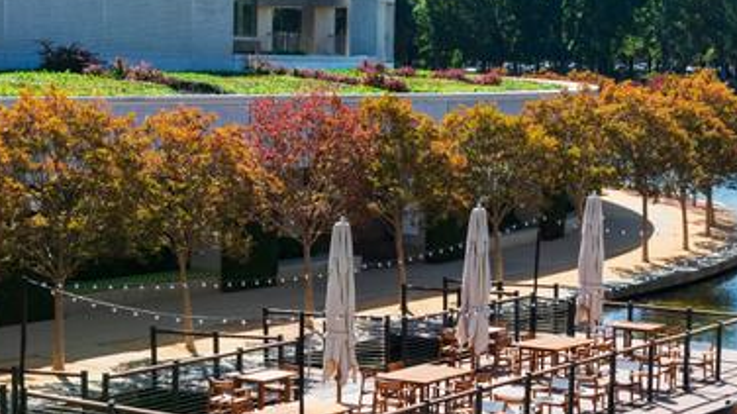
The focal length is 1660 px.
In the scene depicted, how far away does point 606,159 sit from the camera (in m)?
54.4

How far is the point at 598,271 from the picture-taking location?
35.2 m

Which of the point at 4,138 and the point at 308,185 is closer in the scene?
the point at 4,138

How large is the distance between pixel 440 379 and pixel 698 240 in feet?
106

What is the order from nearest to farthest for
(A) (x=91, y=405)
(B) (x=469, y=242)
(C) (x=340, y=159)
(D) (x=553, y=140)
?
1. (A) (x=91, y=405)
2. (B) (x=469, y=242)
3. (C) (x=340, y=159)
4. (D) (x=553, y=140)

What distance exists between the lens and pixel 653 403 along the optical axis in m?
32.2

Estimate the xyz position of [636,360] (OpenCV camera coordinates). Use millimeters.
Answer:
(5314, 3039, 32757)

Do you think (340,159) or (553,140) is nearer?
(340,159)

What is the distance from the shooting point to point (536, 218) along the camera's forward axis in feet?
183

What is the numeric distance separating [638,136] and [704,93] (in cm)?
1202

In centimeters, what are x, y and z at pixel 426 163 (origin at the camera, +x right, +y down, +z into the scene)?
(147, -110, 4216)

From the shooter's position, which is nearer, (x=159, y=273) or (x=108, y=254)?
(x=108, y=254)

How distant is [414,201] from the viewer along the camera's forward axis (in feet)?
138

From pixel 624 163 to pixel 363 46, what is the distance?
26.4m

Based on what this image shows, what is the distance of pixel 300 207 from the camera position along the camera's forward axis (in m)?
39.6

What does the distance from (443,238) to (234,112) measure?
372 inches

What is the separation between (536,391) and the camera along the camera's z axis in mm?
30908

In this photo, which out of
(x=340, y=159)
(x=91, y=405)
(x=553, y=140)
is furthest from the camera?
(x=553, y=140)

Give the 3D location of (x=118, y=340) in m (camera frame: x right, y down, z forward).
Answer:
(-5.66, 3.02, 37.93)

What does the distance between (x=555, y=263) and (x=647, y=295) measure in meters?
4.30

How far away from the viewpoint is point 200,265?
47324 mm

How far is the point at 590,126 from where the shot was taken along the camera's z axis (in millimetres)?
52081

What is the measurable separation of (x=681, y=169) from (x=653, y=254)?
3.37m
